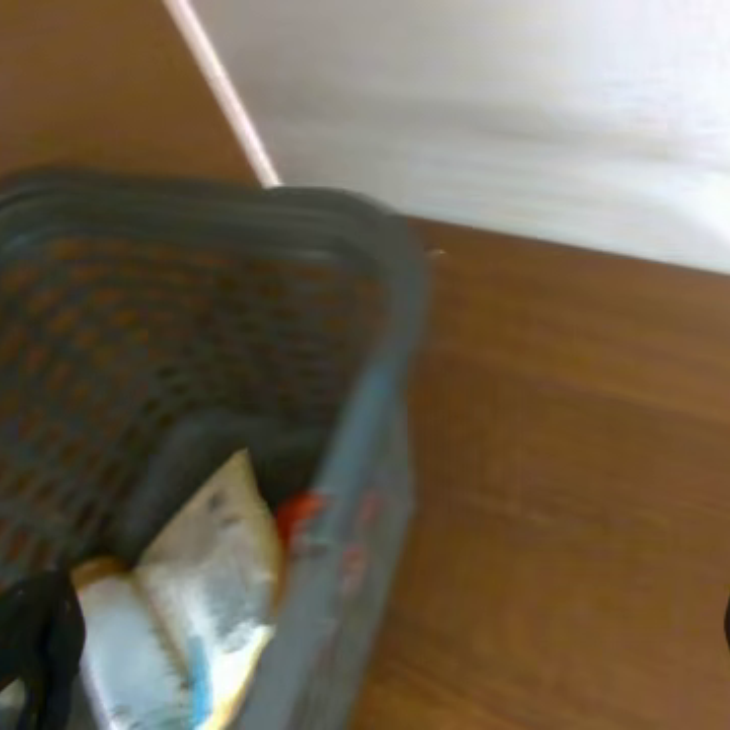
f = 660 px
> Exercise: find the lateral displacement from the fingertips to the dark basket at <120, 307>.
My estimate is 21 centimeters left.
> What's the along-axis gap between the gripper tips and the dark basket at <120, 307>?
I'd say 37 centimeters.
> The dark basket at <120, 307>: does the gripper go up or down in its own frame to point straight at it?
Shift down.
